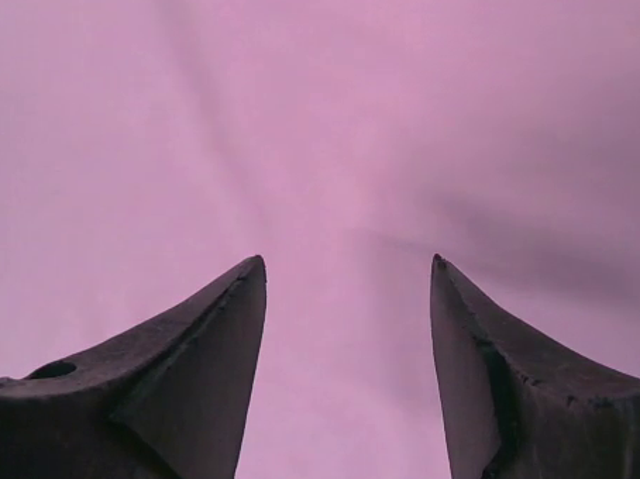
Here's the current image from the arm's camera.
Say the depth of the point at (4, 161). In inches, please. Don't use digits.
ten inches

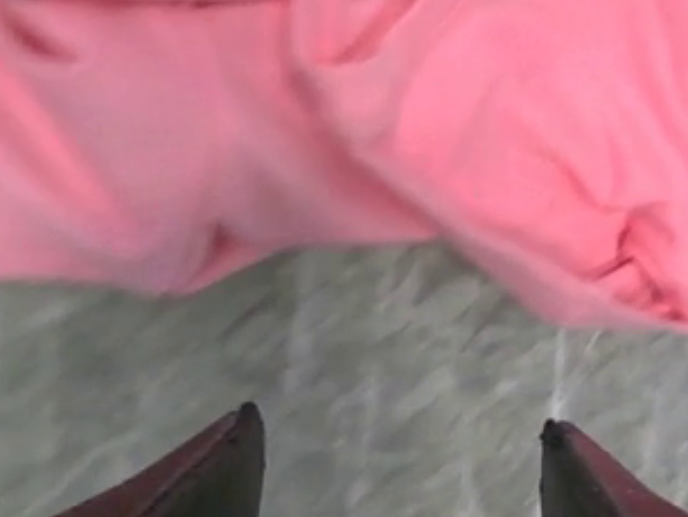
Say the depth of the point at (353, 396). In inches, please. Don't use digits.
eleven inches

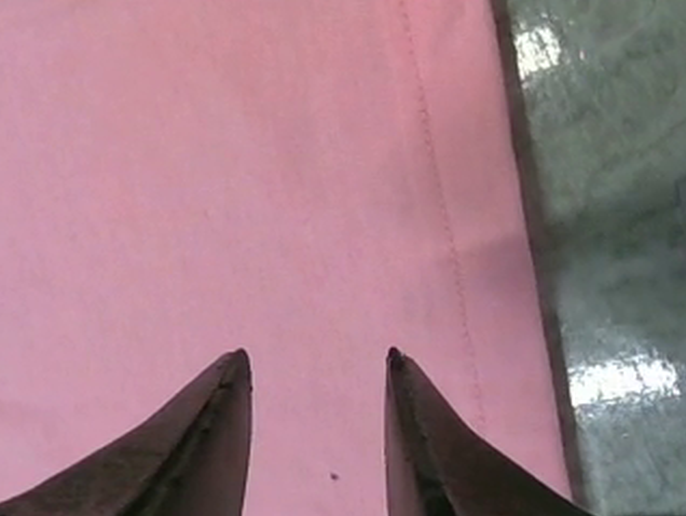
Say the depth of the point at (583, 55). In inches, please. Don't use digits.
six inches

